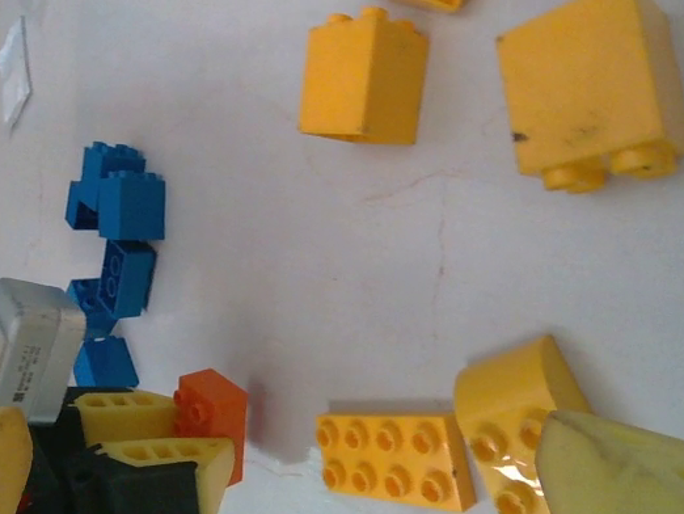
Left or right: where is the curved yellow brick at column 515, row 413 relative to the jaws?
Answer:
Right!
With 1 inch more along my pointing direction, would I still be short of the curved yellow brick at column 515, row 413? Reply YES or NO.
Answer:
YES
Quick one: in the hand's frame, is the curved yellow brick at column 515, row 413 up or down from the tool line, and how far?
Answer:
Down 0.035 m
